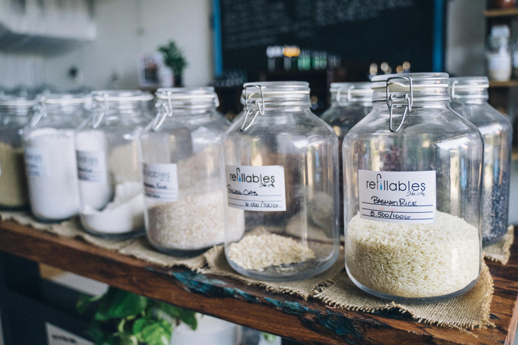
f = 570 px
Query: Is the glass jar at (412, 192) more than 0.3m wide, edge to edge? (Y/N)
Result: N.
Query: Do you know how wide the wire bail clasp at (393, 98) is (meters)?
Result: 0.031
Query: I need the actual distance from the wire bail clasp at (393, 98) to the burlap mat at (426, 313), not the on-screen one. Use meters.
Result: 0.272
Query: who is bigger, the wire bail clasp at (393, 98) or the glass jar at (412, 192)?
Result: glass jar
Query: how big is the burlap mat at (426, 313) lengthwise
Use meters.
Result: 0.222
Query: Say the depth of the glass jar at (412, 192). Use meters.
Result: 0.700
